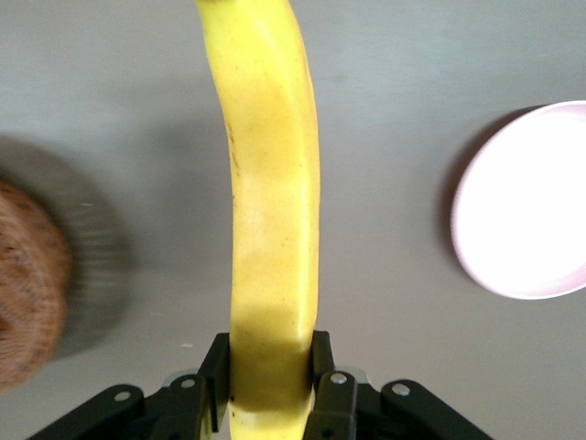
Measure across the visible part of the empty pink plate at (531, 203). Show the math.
Real span ≈ 18.3 cm
Opposite edges: (518, 117), (518, 299)
Span in pixels = 299 - 117 = 182 px
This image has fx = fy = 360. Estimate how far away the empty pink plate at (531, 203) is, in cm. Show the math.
Distance from the camera = focal length * real span / span in pixels = 360 * 18.3 / 182 = 36.2 cm
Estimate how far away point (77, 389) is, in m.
0.409
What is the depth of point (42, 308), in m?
0.302
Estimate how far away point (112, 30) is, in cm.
30.0
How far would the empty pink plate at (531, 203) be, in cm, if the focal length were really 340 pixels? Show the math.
Distance from the camera = focal length * real span / span in pixels = 340 * 18.3 / 182 = 34.2 cm
